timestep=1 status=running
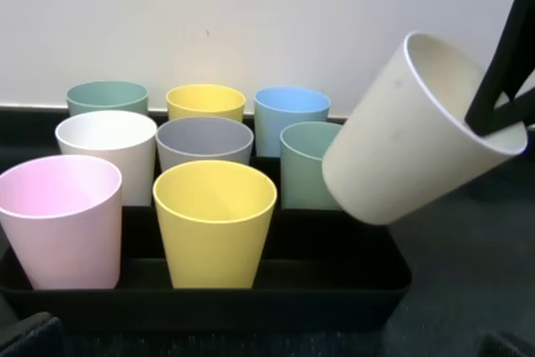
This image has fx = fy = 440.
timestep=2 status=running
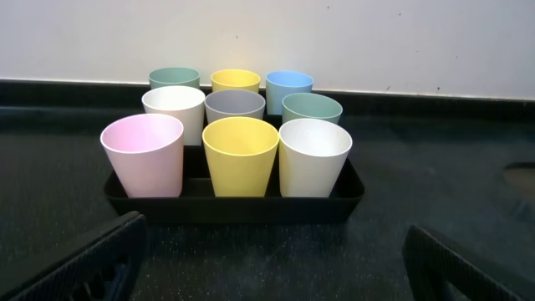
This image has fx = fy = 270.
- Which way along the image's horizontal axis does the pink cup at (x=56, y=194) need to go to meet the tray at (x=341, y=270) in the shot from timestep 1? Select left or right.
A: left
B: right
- B
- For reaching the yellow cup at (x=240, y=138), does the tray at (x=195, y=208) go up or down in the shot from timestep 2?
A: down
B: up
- B
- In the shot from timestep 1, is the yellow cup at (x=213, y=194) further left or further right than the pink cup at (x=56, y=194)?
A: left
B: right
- B
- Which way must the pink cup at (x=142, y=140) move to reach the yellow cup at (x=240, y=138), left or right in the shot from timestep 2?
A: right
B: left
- A
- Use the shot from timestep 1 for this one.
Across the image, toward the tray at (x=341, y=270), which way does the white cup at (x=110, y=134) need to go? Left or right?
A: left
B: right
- B
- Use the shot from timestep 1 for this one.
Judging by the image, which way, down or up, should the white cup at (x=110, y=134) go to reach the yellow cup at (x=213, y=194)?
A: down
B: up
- A
